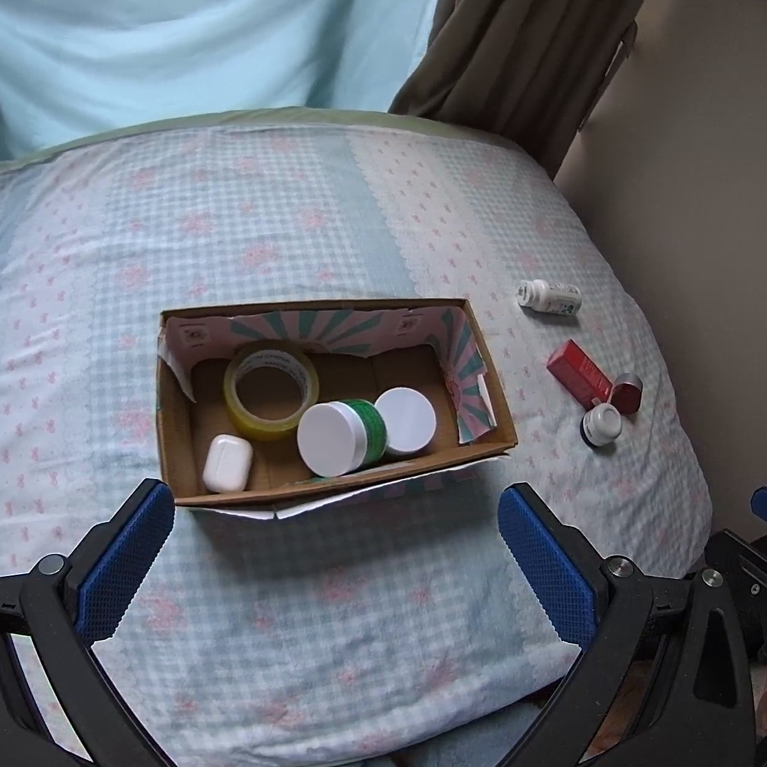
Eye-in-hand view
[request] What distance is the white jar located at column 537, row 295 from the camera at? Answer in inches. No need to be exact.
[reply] 20 inches
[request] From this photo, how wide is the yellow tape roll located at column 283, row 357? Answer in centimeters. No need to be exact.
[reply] 9 centimeters
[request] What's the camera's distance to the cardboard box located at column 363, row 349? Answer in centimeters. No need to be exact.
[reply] 43 centimeters
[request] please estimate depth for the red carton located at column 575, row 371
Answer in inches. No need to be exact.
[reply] 18 inches
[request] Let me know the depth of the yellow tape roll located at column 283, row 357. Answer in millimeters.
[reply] 406 millimeters
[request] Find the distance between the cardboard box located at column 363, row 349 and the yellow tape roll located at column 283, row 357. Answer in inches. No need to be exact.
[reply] 4 inches
